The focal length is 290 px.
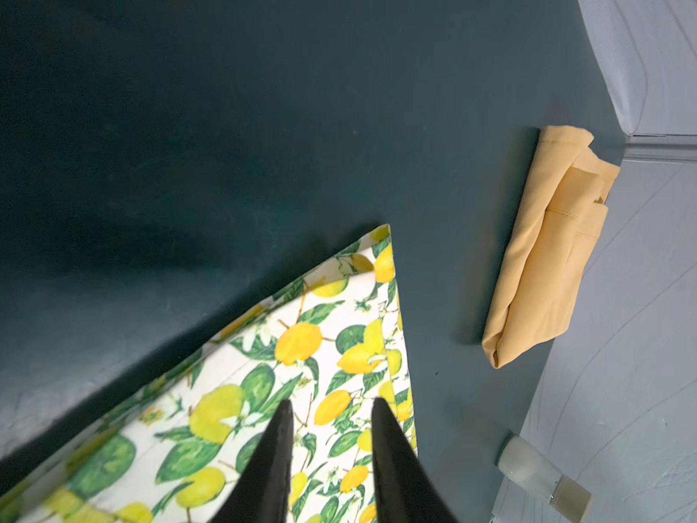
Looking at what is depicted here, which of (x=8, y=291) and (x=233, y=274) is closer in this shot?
(x=8, y=291)

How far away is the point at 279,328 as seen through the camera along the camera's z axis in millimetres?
124

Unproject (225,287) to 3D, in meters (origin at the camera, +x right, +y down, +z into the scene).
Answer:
(-0.049, 0.009, 0.114)

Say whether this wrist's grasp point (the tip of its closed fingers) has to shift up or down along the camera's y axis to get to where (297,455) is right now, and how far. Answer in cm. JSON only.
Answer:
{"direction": "down", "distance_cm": 4.5}

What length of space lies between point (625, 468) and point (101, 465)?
685 millimetres

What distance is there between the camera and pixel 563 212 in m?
0.265

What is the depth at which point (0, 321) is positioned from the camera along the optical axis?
75mm

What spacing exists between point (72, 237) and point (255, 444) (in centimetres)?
10.5

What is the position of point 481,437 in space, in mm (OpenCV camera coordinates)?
(172, 214, 399)

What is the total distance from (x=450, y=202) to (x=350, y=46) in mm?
114

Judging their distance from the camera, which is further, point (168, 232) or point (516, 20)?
point (516, 20)

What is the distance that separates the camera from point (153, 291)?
98 mm

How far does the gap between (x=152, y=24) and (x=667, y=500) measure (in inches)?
29.35

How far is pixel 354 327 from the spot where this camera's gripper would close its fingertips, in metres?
0.062

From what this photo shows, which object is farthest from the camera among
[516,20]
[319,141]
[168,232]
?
[516,20]

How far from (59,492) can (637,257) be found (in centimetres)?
66.6

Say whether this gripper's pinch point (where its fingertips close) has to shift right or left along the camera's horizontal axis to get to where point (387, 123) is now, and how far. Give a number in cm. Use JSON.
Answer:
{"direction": "right", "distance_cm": 2.6}

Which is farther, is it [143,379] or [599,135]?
[599,135]

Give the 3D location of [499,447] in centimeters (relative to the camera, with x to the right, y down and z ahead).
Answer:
(23.6, 27.2, 48.3)

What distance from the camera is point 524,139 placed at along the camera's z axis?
24.6cm

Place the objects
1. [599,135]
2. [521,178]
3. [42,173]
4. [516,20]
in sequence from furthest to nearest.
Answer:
[599,135]
[521,178]
[516,20]
[42,173]

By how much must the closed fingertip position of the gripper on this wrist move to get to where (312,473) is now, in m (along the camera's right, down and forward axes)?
(-0.014, 0.061, 0.070)

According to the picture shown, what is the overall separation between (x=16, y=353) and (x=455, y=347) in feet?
0.885

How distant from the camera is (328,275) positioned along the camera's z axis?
0.137m

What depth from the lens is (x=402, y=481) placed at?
0.065 meters

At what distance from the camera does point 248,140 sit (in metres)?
0.105

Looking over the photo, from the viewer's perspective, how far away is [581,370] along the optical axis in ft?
1.714
